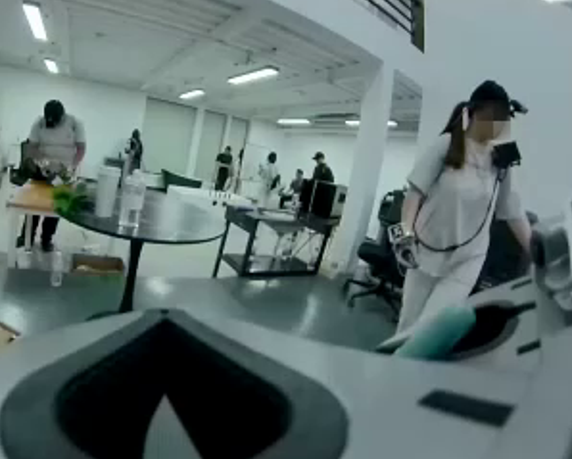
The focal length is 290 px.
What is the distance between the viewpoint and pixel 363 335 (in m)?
2.215

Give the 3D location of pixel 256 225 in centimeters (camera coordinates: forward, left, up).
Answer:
(260.6, 25.6, 3.1)

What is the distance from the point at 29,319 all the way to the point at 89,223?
83.2 cm

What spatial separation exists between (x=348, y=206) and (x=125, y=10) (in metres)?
3.511

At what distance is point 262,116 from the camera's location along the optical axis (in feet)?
16.634

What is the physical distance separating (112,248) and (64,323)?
5.563ft

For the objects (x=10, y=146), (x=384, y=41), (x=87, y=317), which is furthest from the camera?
(x=10, y=146)

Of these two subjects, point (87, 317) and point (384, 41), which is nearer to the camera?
point (87, 317)

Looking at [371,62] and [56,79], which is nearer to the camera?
[371,62]

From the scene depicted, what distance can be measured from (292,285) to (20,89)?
5707 mm

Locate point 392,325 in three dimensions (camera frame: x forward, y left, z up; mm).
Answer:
(2479, -873, -770)

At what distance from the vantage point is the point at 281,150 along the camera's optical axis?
5356mm

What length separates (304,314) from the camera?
91.15 inches

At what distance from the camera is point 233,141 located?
5120 mm

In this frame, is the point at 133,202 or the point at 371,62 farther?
the point at 371,62

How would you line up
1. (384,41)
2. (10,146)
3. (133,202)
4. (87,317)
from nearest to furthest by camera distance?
(133,202) → (87,317) → (384,41) → (10,146)

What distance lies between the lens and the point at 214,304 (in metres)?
2.031

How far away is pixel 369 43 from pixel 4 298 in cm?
396.4

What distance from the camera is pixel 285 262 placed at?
323.8 cm

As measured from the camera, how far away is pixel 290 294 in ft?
8.455

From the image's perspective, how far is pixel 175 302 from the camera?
73.15 inches

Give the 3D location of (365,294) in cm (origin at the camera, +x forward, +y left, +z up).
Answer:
(286.1, -73.9, -59.9)

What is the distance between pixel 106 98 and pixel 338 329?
5.377 m
